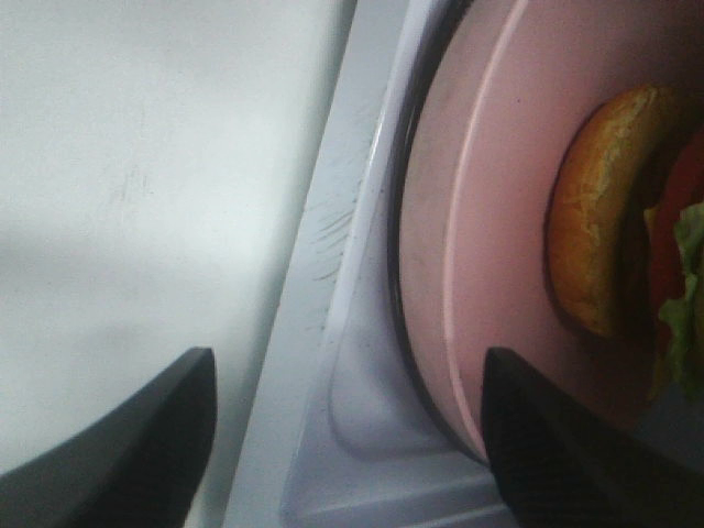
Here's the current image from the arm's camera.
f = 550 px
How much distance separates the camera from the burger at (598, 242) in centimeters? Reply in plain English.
By my estimate, the burger at (598, 242) is 20.1 cm from the camera.
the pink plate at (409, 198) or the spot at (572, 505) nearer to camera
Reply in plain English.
Weighing the pink plate at (409, 198) against the spot at (572, 505) for camera distance, the nearer is the spot at (572, 505).
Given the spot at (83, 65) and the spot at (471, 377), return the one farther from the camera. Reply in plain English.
Of the pair the spot at (83, 65) and the spot at (471, 377), the one farther out is the spot at (471, 377).
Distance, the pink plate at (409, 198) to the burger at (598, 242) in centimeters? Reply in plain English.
distance from the pink plate at (409, 198) to the burger at (598, 242) is roughly 9.1 cm
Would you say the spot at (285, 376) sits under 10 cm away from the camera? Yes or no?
No
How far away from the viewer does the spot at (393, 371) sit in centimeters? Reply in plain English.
The spot at (393, 371) lies at roughly 19.5 cm from the camera.
